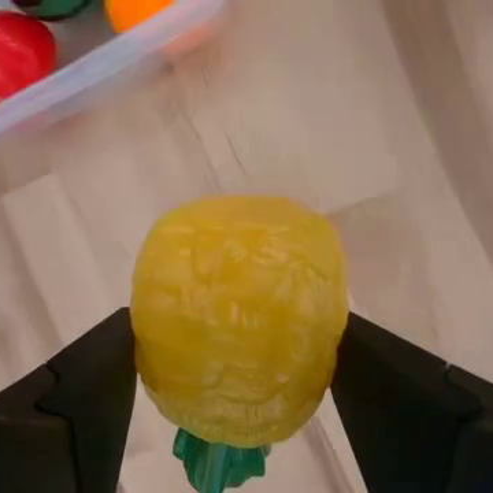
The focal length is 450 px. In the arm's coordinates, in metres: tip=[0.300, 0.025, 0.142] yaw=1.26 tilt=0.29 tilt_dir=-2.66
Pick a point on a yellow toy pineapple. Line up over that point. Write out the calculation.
Yellow toy pineapple: pixel (238, 322)
Going straight down, the gripper lands at: (239, 325)
Error right in the picture ≈ 0.003 m
Error up in the picture ≈ 0.009 m
Picture right, in the arm's axes = (cos(yaw), sin(yaw)) = (cos(1.26), sin(1.26)) = (0.306, 0.952)
Picture up, in the arm's axes = (-sin(yaw), cos(yaw)) = (-0.952, 0.306)
Move = error right · picture right + error up · picture up = 0.003 · (0.306, 0.952) + 0.009 · (-0.952, 0.306) = (-0.008, 0.006) m
Target = tip + move = (0.300, 0.025) + (-0.008, 0.006) = (0.292, 0.031) m
Distance to move = √((-0.008)² + 0.006²) = 0.010 m
Lined up before moving (within 0.02 m)? 0.010 < 0.02, so yes
